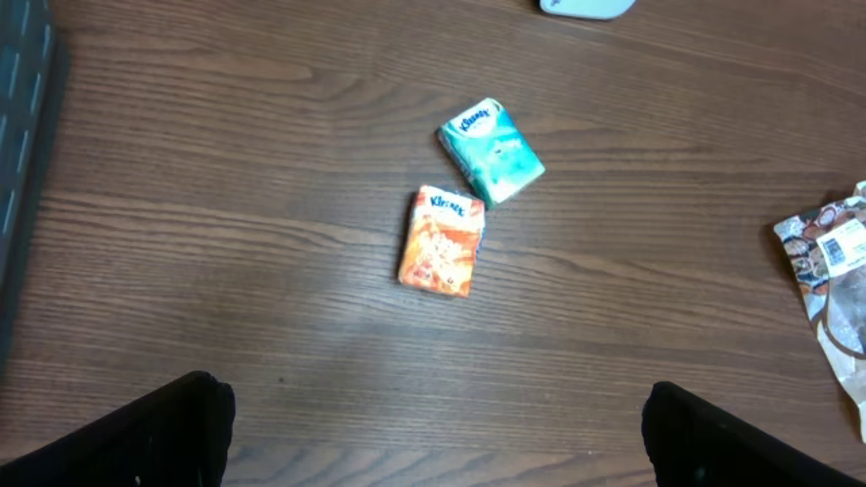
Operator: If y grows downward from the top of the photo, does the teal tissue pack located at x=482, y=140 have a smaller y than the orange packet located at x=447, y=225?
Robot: Yes.
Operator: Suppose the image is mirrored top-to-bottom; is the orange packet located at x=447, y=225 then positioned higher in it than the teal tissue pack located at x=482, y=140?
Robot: Yes.
